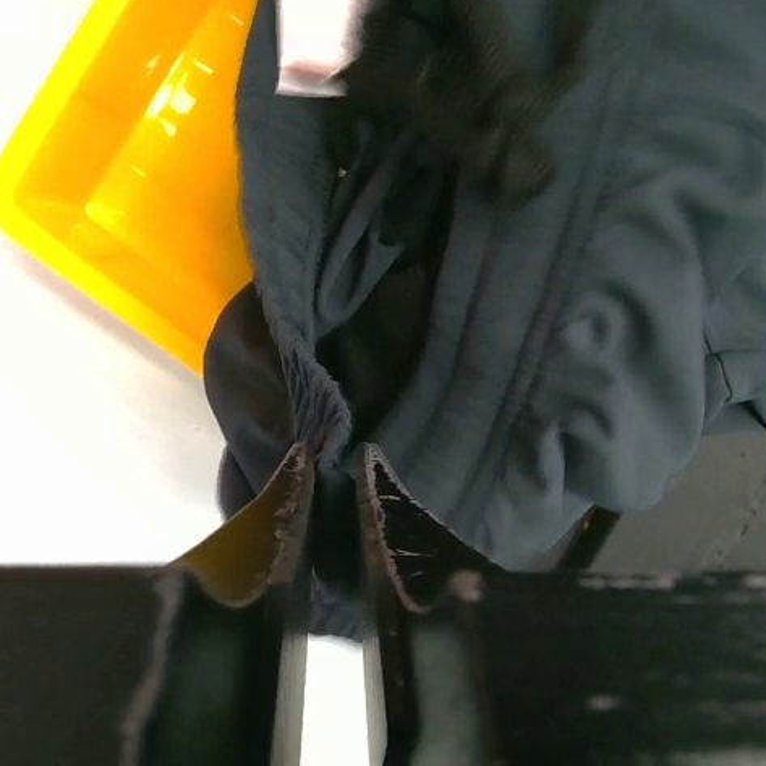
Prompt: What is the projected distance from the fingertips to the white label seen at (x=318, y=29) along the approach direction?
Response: Roughly 12.9 cm.

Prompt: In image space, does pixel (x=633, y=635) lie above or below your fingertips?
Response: Below.

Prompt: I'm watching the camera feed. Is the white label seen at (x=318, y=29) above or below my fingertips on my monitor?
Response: Above.

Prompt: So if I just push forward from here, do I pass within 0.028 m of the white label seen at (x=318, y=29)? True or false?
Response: False.

